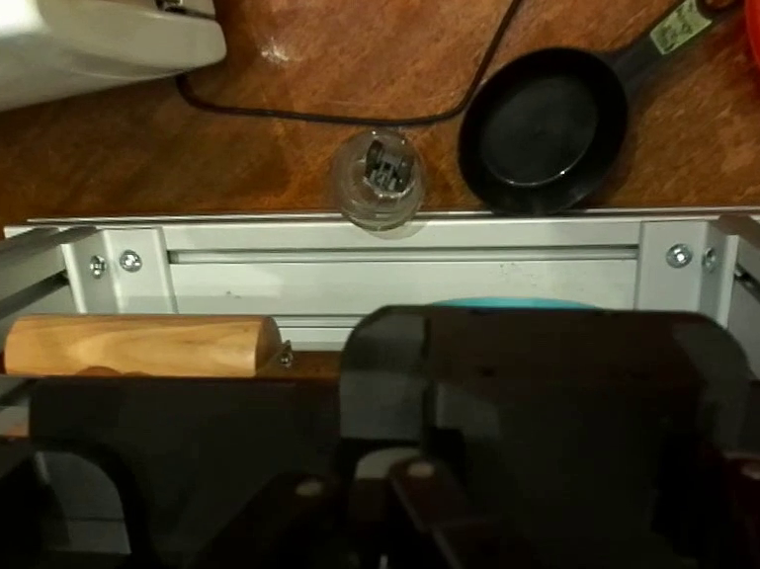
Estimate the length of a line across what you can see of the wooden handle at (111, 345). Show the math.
Physical size ≈ 11.9 cm
Edge pixels: (6, 344), (281, 347)
Size in pixels = √((281 − 6)² + (347 − 344)²) = 275 px
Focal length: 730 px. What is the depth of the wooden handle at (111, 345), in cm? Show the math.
Distance = focal length × physical size ÷ size in pixels = 730 × 11.9 ÷ 275 = 31.6 cm
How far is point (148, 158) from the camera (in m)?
0.448
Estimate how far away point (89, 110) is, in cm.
44.1
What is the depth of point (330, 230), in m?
0.410
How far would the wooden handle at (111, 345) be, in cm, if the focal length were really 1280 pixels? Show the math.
Distance = focal length × physical size ÷ size in pixels = 1280 × 11.9 ÷ 275 = 55.4 cm
